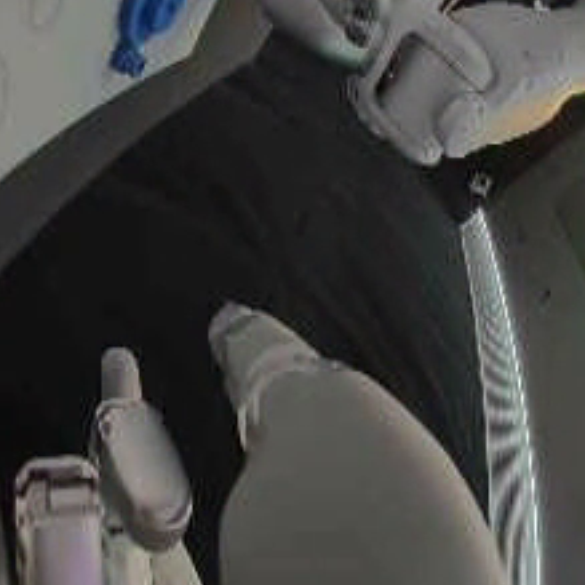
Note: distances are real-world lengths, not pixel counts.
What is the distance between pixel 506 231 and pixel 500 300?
0.581 metres

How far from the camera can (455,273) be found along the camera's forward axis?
2609 millimetres

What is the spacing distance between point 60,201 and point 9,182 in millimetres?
78

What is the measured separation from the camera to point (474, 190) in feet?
10.169

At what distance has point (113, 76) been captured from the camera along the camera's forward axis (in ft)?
0.819

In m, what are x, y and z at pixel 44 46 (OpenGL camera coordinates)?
(-0.123, 0.117, -0.155)

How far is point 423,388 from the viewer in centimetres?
156.4

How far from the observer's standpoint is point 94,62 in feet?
0.705

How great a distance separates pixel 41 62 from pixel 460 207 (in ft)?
11.399

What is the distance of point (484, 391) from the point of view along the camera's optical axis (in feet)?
7.231

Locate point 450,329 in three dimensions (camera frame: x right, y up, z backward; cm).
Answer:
(94.1, -13.6, -208.5)

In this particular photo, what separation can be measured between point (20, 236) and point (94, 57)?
13.9 cm

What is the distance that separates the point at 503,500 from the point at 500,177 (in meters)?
2.264

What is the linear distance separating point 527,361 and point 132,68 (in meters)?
2.439

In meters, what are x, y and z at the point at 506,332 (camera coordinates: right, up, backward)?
(1.476, -0.134, -2.309)

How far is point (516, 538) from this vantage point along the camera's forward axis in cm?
147.4

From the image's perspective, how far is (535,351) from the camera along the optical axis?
2030 millimetres

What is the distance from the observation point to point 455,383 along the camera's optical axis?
1881 millimetres
